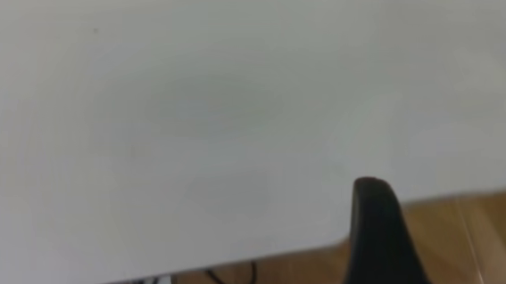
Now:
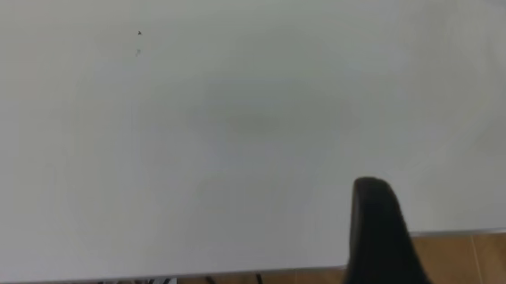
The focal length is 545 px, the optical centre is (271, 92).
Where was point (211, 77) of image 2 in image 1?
[174, 67]
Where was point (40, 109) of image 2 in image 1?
[0, 122]
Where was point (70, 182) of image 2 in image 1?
[43, 194]
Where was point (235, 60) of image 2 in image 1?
[196, 46]
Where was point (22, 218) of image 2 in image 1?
out of view
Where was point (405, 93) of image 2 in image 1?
[372, 58]
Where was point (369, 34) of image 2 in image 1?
[329, 3]
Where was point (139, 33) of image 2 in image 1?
[94, 31]
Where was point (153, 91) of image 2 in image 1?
[117, 89]
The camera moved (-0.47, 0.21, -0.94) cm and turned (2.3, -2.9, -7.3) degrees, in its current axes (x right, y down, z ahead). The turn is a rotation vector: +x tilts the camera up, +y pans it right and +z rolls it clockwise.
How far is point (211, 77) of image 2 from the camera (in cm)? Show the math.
Same point in image 1: (174, 67)
Lens distortion: small
Corrected for the turn = (174, 67) rotated by (-2.3, 2.9, 7.3) degrees = (205, 79)
Disparity in x = 205 − 211 = -6 px, too small to triangulate
Estimated depth ≈ 53.0 cm
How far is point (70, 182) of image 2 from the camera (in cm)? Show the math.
Same point in image 1: (43, 194)
Lens distortion: small
Corrected for the turn = (43, 194) rotated by (-2.3, 2.9, 7.3) degrees = (61, 187)
Disparity in x = 61 − 70 = -9 px, too small to triangulate
Estimated depth ≈ 48.4 cm
